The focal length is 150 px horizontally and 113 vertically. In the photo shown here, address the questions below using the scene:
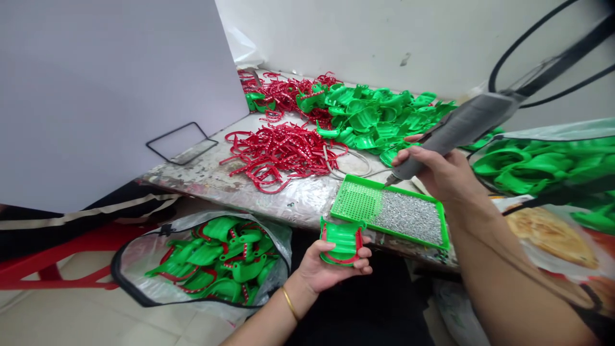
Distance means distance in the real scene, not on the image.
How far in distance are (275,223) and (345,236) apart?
25.6cm

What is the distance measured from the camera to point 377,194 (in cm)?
40.1

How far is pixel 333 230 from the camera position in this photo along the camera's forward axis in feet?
1.052

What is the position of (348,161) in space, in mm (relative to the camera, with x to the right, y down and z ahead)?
(124, -47, 498)

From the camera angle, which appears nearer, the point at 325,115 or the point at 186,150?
the point at 186,150

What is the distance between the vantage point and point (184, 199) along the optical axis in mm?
918

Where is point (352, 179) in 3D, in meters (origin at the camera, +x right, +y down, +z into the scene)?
(0.111, 0.028, 0.406)

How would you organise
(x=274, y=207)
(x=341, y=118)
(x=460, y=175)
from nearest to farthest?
(x=460, y=175) → (x=274, y=207) → (x=341, y=118)

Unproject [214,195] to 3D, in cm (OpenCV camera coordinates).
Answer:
(-23.6, 7.7, 37.2)

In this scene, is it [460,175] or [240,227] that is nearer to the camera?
[460,175]

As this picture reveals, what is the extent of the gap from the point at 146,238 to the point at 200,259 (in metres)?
0.166

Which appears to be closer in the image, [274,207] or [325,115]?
[274,207]

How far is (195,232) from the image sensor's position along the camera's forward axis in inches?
19.12

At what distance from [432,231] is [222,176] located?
0.540m

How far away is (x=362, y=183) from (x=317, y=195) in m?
0.131

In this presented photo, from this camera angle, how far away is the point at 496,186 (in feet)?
1.532

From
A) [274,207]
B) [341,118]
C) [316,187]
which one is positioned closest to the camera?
[274,207]

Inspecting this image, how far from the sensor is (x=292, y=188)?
404mm

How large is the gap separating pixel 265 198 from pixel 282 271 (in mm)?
242

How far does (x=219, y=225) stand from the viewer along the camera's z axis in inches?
18.22

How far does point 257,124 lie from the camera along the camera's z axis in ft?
1.932

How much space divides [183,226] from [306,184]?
390 millimetres

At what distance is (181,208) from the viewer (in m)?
0.913
